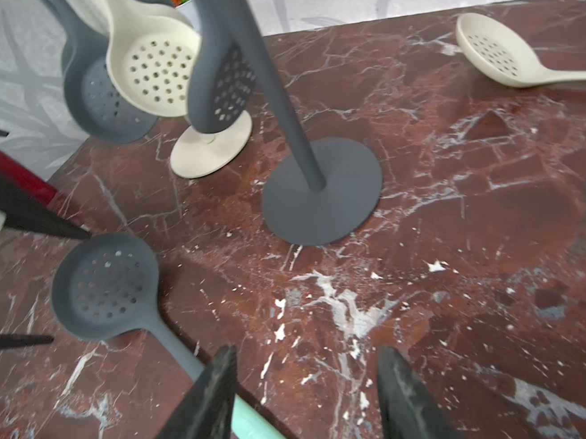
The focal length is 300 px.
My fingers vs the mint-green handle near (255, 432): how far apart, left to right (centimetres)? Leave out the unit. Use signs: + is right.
-4

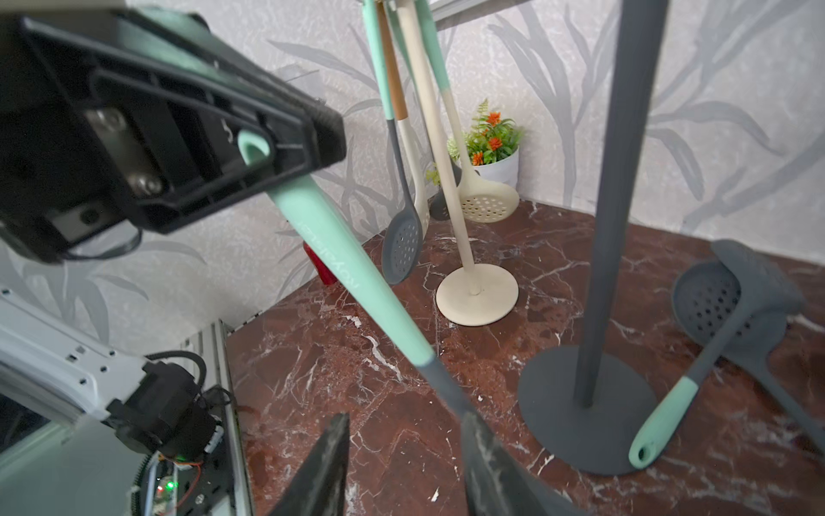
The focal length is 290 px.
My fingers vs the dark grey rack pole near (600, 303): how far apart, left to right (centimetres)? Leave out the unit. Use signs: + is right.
16

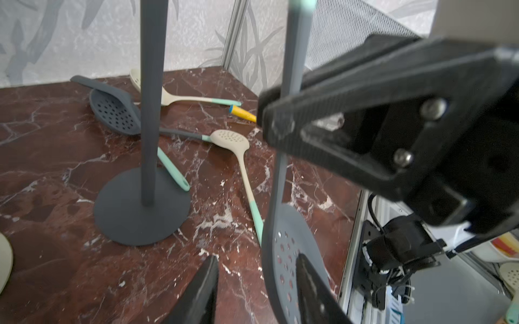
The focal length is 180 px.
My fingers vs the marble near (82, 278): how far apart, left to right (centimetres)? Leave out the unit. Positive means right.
-22

